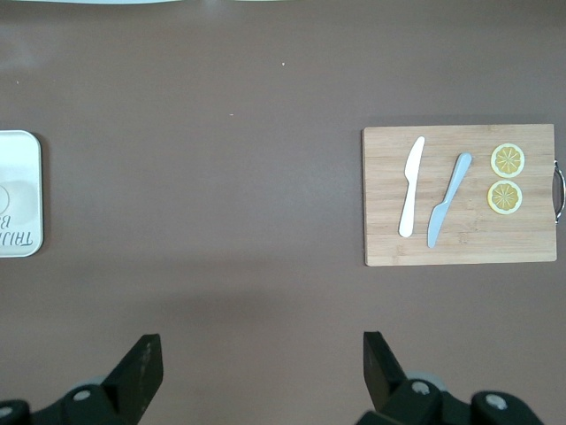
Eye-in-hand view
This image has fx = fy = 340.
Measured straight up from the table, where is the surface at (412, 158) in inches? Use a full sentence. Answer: The surface at (412, 158) is 0.6in above the table.
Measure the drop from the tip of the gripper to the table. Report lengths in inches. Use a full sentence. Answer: The fingertips are 17.1in off the table.
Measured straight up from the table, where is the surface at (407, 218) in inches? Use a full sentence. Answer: Relative to the table, the height of the surface at (407, 218) is 0.7in.
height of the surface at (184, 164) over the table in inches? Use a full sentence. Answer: The surface at (184, 164) is 0.0in above the table.
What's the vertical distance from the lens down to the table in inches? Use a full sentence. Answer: The lens's height over the table is 23.5in.
